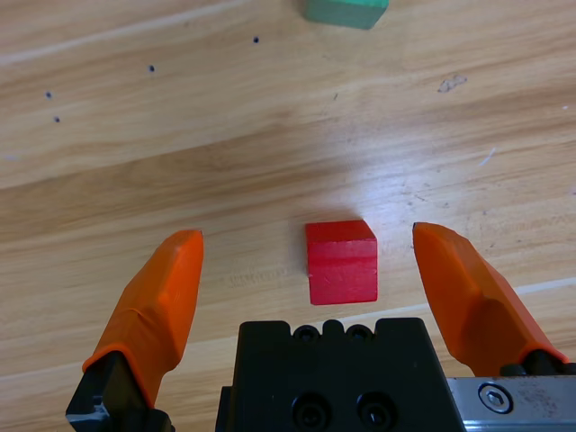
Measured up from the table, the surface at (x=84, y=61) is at 0.0 cm.
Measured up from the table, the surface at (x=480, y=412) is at 17.6 cm.
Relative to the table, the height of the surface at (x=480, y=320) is 14.4 cm.
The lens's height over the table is 23.2 cm.
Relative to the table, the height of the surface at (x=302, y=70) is 0.0 cm.
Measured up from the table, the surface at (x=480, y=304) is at 14.4 cm.
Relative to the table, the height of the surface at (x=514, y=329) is 15.5 cm.
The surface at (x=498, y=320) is 14.9 cm above the table.
